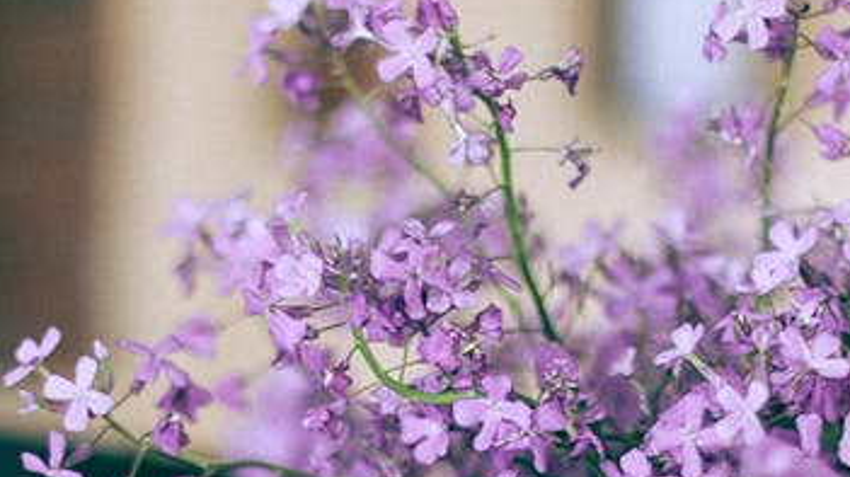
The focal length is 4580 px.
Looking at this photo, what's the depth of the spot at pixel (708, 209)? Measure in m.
Estimated at 1.35 metres.

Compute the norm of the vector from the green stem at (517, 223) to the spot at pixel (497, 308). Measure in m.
I get 0.03 metres.

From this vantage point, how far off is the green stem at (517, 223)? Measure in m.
1.24 metres, roughly.

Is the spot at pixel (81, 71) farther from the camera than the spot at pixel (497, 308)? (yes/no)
yes

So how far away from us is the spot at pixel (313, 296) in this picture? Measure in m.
1.22 metres from the camera.

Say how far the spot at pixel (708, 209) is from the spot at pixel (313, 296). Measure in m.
It comes to 0.18 metres.

